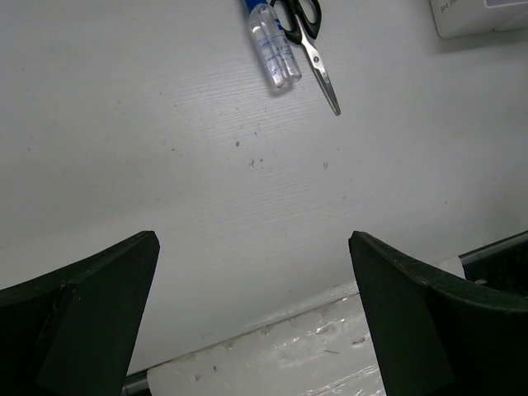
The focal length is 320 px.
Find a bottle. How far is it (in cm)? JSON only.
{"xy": [266, 32], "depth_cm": 35.3}
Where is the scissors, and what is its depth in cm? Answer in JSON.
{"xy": [303, 29], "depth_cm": 38.5}
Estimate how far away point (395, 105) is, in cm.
41.7
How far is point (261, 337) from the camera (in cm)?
36.0
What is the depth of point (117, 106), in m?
0.335
